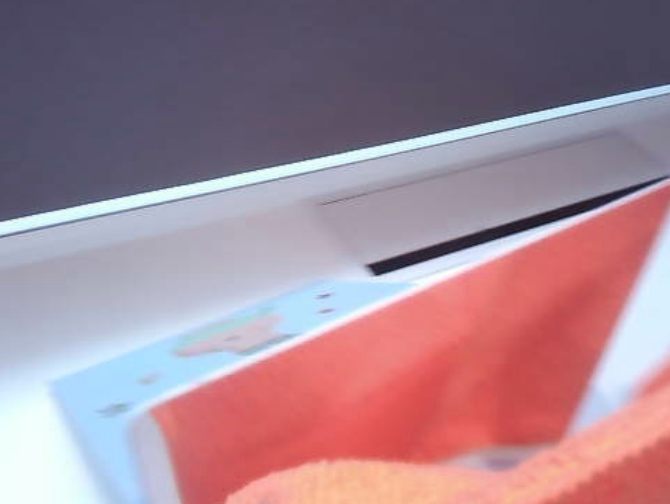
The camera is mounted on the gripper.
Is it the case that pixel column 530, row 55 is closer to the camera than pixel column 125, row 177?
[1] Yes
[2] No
2
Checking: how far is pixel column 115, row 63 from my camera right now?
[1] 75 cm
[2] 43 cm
2
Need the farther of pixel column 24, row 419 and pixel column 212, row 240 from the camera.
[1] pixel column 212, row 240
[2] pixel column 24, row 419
1
